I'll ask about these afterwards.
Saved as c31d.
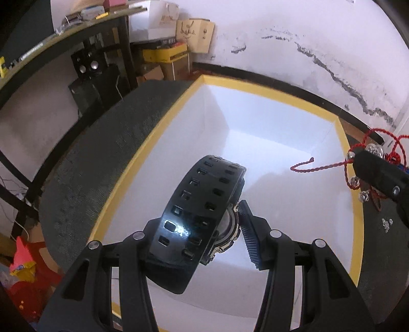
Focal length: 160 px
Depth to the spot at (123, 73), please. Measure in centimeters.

Approximately 74.9 centimetres.

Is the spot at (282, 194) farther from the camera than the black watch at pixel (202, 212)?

yes

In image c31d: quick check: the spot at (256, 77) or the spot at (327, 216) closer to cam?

Pretty sure it's the spot at (327, 216).

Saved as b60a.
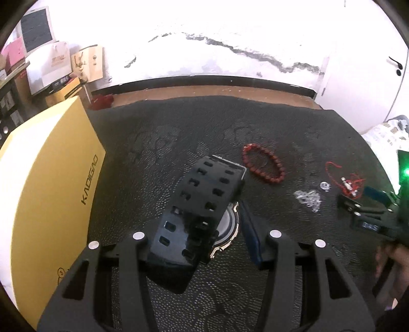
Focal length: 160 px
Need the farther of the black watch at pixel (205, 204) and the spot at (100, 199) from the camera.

My answer is the spot at (100, 199).

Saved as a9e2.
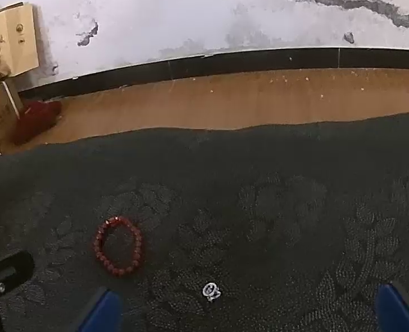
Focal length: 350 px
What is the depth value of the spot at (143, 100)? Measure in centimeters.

154.0 centimetres from the camera.

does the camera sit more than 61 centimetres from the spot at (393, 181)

no

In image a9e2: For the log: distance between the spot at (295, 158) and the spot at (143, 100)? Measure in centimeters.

approx 125.2 centimetres

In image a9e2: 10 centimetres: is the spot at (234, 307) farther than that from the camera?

yes

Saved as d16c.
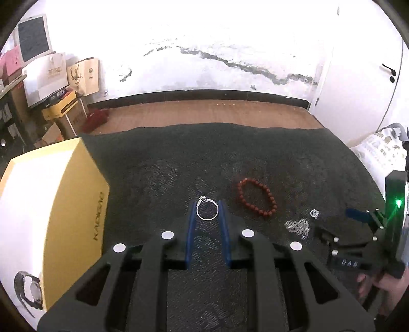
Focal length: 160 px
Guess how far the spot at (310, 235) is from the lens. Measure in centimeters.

Roughly 18.4 centimetres.

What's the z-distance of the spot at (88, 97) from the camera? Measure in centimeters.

116.8 centimetres.

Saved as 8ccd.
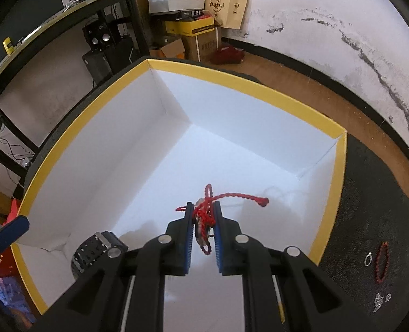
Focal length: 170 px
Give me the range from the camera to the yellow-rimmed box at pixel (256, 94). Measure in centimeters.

Estimated at 13.6 centimetres.

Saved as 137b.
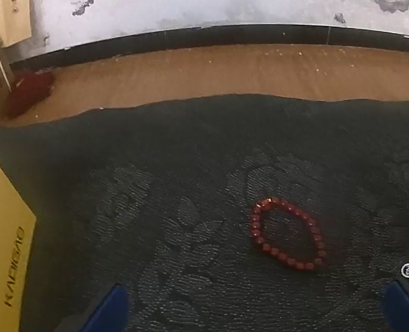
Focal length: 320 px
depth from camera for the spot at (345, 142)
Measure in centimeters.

Roughly 31.7 centimetres.

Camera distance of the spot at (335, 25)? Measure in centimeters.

135.6 centimetres.

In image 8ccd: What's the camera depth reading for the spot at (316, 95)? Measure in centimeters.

I'd say 92.2 centimetres.

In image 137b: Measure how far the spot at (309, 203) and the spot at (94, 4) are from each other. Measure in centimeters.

I'd say 144.5 centimetres.

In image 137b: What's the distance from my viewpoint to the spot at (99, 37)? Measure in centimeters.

About 142.3 centimetres from the camera.

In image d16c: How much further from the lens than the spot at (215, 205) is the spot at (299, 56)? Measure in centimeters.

Roughly 86.5 centimetres farther from the camera.

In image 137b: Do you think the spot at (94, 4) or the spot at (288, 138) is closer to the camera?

The spot at (288, 138) is nearer the lens.

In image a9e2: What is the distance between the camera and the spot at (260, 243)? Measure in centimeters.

Around 30.3 centimetres.

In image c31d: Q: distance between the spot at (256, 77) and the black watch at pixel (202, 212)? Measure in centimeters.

About 158.3 centimetres, straight-line.

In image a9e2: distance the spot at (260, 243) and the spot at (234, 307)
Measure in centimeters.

It's about 6.8 centimetres.

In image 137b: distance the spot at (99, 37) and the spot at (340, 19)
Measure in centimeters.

My estimate is 118.5 centimetres.

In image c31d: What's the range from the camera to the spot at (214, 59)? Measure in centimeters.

Roughly 129.9 centimetres from the viewpoint.

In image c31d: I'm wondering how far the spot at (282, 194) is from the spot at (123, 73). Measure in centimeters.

They're about 102.0 centimetres apart.

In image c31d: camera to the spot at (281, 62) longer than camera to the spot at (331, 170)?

yes

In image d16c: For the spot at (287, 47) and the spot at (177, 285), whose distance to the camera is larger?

the spot at (287, 47)

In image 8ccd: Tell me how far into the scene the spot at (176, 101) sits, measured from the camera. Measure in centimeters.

That's 21.8 centimetres.

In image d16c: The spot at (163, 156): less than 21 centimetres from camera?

no

